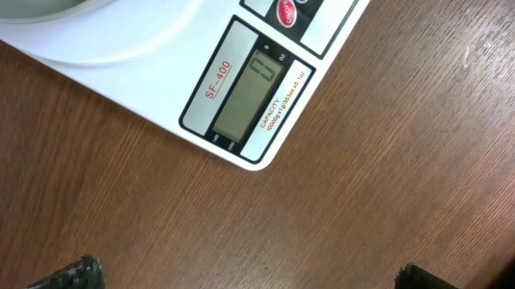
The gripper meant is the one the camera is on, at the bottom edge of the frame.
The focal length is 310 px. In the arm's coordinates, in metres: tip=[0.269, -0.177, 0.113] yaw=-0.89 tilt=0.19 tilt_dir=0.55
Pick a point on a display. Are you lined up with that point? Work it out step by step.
Display: pixel (261, 72)
Where the gripper would land: (249, 170)
Offset right in the picture ≈ 0.007 m
Offset up in the picture ≈ 0.064 m
Picture right, in the arm's axes = (cos(yaw), sin(yaw)) = (cos(-0.89), sin(-0.89)) = (0.629, -0.777)
Picture up, in the arm's axes = (-sin(yaw), cos(yaw)) = (0.777, 0.629)
Move = offset right · picture right + offset up · picture up = 0.007 · (0.629, -0.777) + 0.064 · (0.777, 0.629) = (0.054, 0.035) m
New position = tip + move = (0.269, -0.177) + (0.054, 0.035) = (0.323, -0.142) m
Distance to move = √(0.054² + 0.035²) = 0.064 m
Lined up (within 0.02 m)? 0.064 ≥ 0.02, so no
